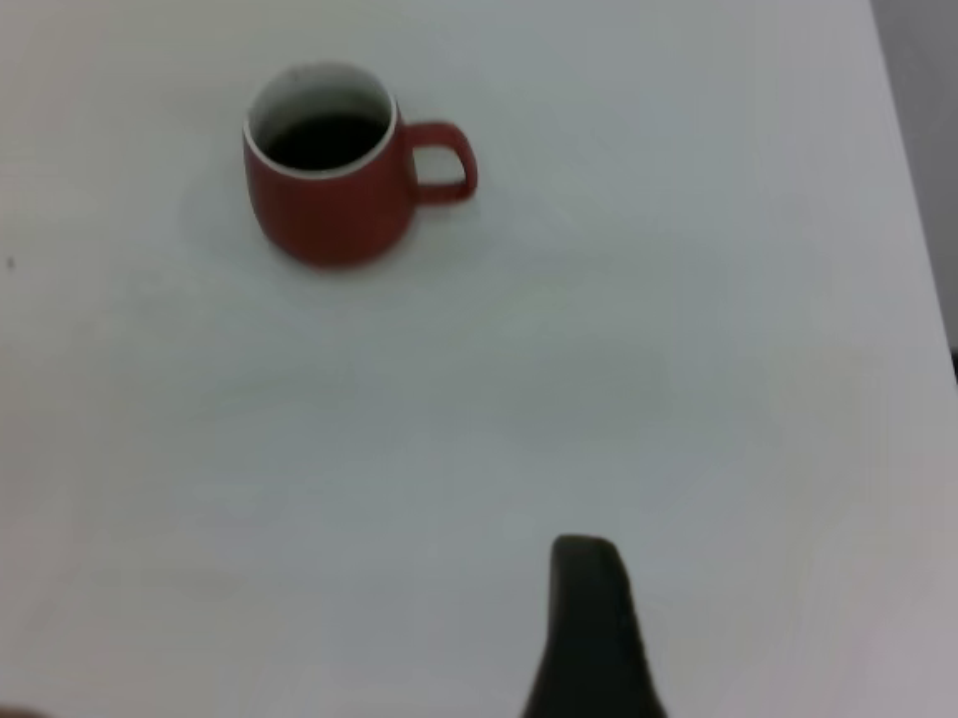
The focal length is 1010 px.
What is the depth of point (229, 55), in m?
0.669
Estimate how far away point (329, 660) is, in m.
0.483
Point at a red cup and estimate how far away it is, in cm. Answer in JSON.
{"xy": [340, 216], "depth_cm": 53.9}
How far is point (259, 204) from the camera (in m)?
0.556
